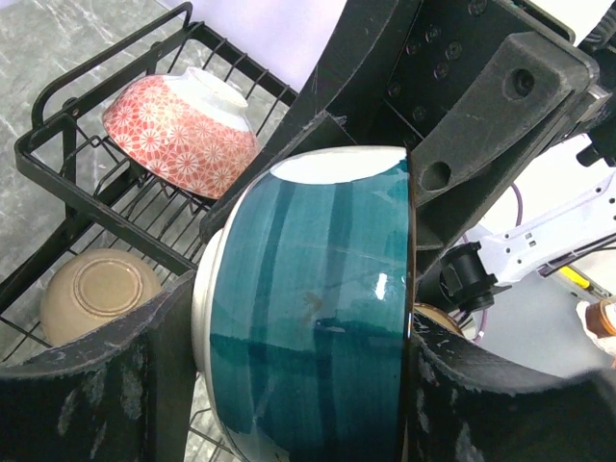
**Question:** Next: depth of the surface at x=417, y=95 minus depth of the surface at x=348, y=407. Use centimetres. Reply in plain English.
**Answer:** The surface at x=417, y=95 sits 6.3 cm further back.

**Question:** What distance is the surface at x=244, y=282 from the camera at in centimetres? Reply in plain English.
**Answer:** The depth is 10.0 cm.

**Question:** Check whether the surface at x=581, y=179 lies at a greater depth than the surface at x=469, y=103.
**Answer:** yes

**Question:** distance from camera to the surface at x=554, y=211 in centimetres? Reply in plain English.
**Answer:** It's roughly 48.8 cm from the lens.

**Question:** distance camera the surface at x=505, y=99
Use centimetres. Reply in plain English.
**Answer:** The surface at x=505, y=99 sits about 11.3 cm away.

**Question:** how far between the surface at x=469, y=103 and the surface at x=554, y=211
Use centimetres. Reply in plain English.
**Answer:** Just about 44.2 cm.

